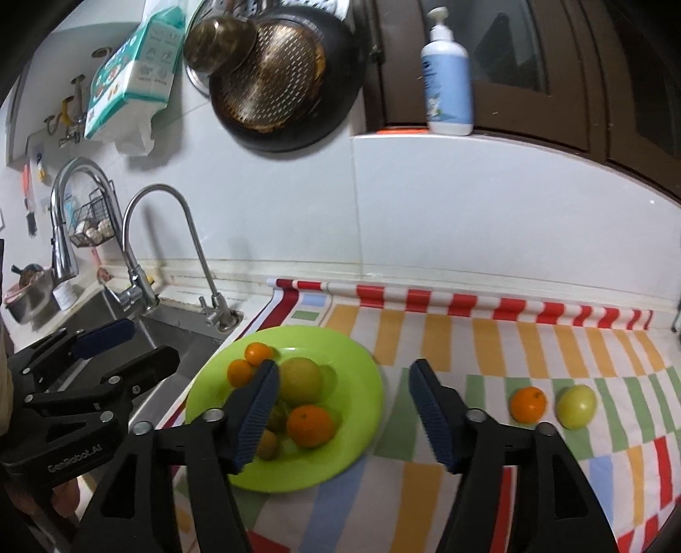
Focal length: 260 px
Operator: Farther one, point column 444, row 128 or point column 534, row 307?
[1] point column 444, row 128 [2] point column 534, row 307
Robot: 2
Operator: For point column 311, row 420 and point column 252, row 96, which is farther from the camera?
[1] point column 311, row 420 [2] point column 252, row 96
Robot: 2
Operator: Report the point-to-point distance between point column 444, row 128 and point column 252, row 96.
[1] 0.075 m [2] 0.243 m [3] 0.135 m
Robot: 2
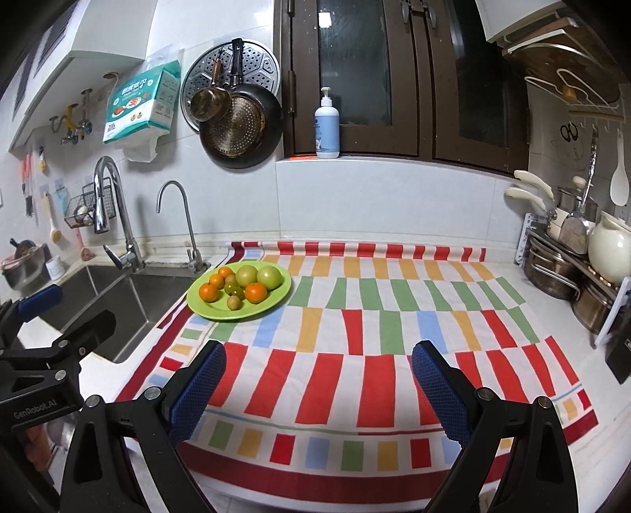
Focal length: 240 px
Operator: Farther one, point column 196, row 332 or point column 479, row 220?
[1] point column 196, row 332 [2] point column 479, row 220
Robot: 2
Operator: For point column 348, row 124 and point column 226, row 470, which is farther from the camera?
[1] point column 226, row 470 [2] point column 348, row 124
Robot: 2
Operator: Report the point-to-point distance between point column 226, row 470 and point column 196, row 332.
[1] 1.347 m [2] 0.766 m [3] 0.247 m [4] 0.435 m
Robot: 3
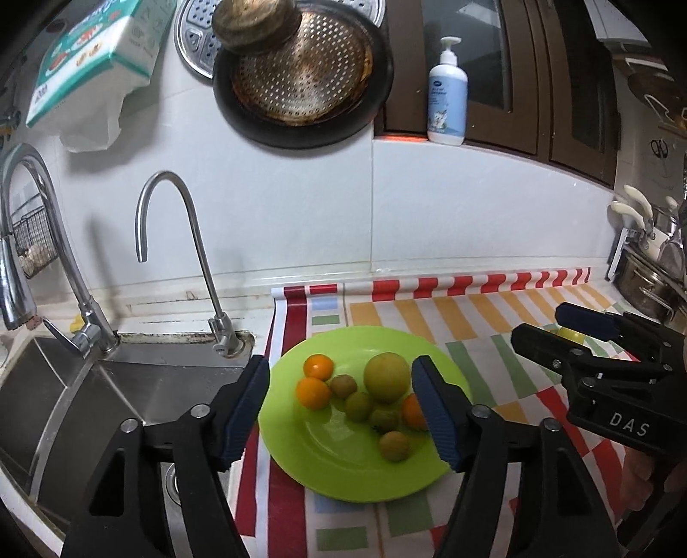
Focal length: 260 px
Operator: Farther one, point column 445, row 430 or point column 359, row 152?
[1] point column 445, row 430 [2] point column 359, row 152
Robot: 2
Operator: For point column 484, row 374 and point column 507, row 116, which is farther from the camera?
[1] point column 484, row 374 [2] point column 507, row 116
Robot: 2
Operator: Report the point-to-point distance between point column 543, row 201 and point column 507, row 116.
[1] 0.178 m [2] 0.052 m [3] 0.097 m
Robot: 1
